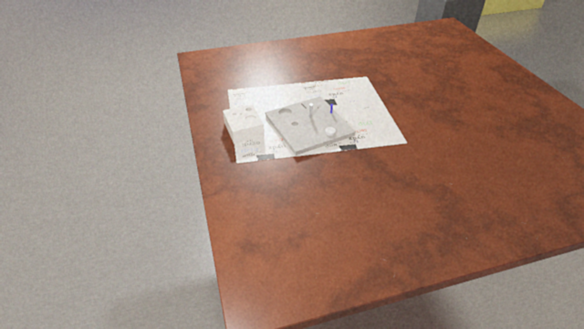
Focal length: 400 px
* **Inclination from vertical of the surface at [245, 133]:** 1 degree
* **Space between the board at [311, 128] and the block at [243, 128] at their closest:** 0.031m
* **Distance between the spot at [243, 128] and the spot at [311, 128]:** 0.186m
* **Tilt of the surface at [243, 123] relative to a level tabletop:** 3 degrees
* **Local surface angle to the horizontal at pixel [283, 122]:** 0 degrees
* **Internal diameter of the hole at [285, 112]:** 0.039m
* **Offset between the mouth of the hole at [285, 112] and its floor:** 0.007m
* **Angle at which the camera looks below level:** 43 degrees
